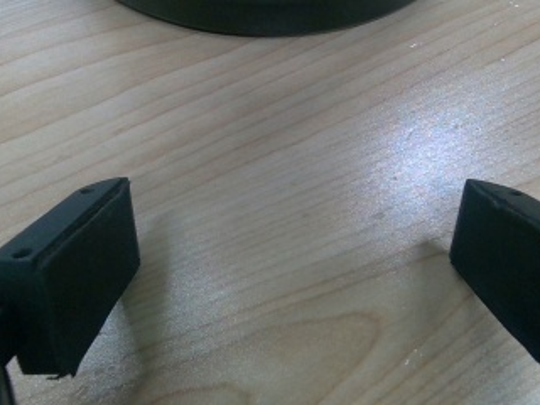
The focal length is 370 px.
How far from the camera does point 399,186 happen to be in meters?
0.123

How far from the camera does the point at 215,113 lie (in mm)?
135

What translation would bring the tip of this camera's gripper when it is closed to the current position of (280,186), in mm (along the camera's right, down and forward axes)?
(-7, -7, 11)

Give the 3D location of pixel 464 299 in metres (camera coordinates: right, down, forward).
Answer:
(0.058, 0.029, 0.108)

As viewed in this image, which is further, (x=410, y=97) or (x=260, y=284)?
(x=410, y=97)

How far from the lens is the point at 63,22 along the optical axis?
153mm

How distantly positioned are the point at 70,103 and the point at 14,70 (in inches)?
1.20

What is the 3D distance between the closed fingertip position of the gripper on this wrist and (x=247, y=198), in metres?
0.021

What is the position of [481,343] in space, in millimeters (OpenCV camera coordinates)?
(60, 40, 103)

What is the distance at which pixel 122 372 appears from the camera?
3.97 inches

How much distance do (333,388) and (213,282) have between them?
0.147ft

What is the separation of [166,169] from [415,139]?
8.8 cm

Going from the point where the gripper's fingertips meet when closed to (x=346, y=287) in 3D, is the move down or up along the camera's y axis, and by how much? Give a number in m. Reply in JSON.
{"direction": "down", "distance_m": 0.023}

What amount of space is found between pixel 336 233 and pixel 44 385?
91 mm

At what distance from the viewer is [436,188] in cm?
12.2

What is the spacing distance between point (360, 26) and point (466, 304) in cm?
11.5

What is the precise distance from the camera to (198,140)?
130mm

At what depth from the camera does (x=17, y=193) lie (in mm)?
123

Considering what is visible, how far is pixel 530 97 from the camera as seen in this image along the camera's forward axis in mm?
137

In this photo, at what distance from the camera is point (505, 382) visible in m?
0.099

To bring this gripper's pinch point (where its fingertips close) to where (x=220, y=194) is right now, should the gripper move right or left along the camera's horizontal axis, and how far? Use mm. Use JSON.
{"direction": "left", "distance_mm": 27}

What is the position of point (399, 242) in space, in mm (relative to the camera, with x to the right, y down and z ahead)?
(41, 13, 115)

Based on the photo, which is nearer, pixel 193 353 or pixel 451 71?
pixel 193 353

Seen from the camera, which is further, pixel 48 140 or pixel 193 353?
pixel 48 140

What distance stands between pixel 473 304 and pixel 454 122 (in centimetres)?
6.5
